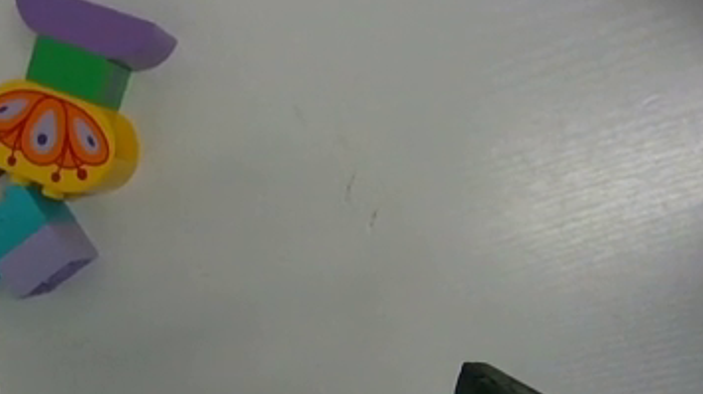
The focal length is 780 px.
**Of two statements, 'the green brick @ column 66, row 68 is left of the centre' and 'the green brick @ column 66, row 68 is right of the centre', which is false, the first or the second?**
the second

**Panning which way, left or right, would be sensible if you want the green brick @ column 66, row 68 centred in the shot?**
left

